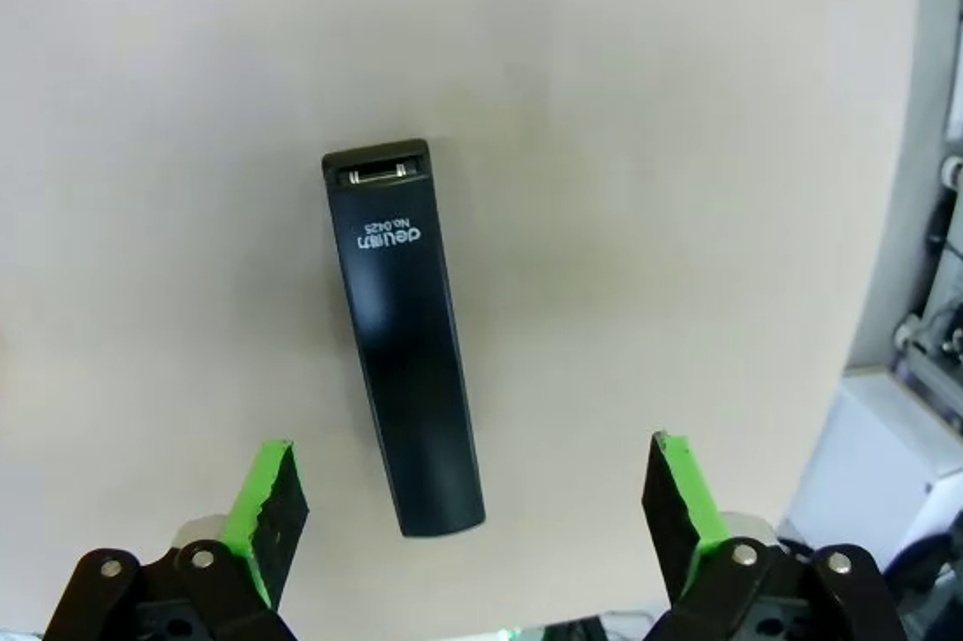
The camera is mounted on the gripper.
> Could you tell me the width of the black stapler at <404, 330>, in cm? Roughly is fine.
Approx. 3 cm.
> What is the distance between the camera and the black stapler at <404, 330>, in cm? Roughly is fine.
Approx. 17 cm.
